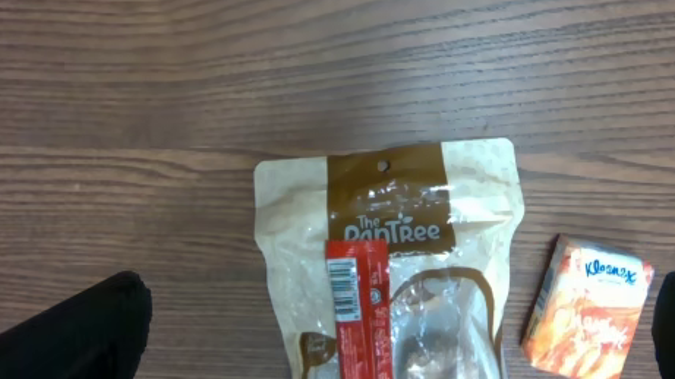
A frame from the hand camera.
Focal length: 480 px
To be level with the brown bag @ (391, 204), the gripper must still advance 15.4 cm.
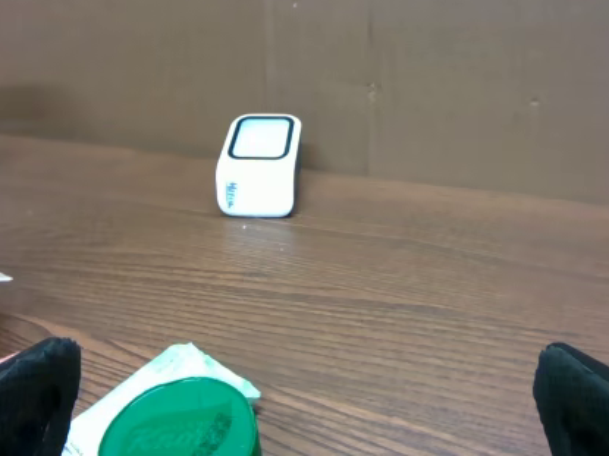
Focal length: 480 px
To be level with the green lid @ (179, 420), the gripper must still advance 7.6 cm.
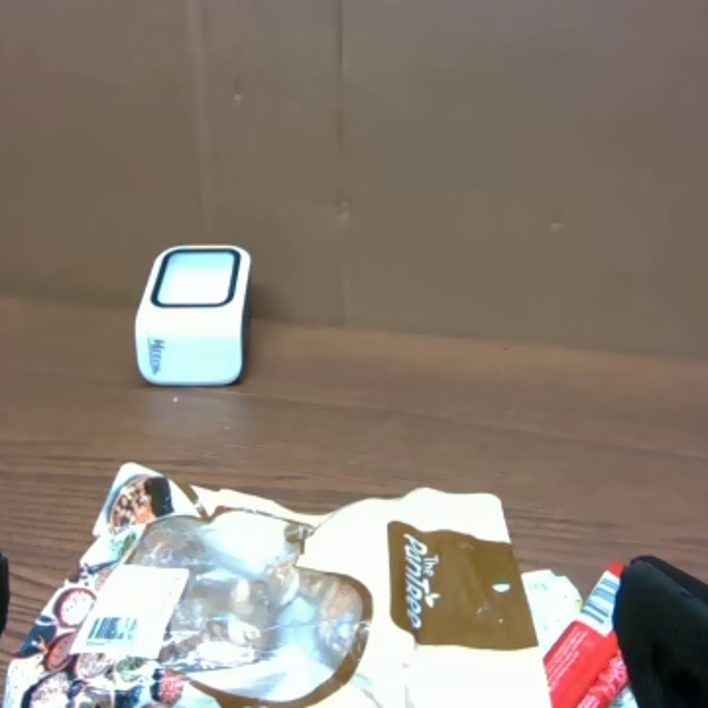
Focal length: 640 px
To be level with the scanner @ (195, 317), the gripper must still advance 41.7 cm.
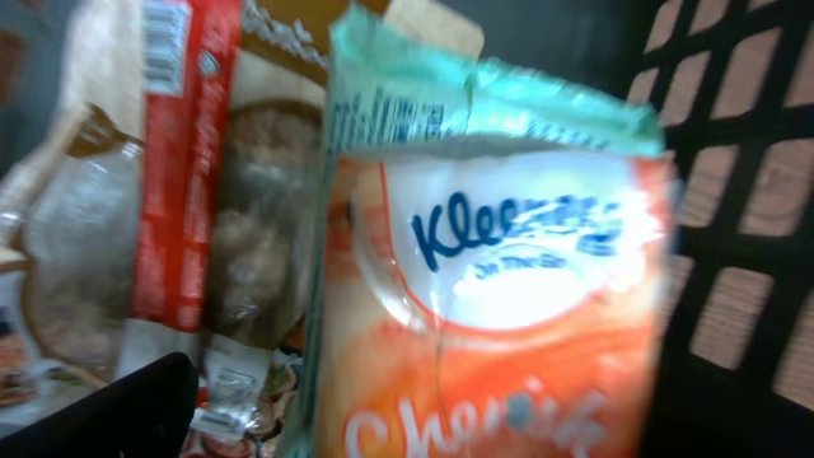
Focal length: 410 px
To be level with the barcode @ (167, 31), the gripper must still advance 9.2 cm.
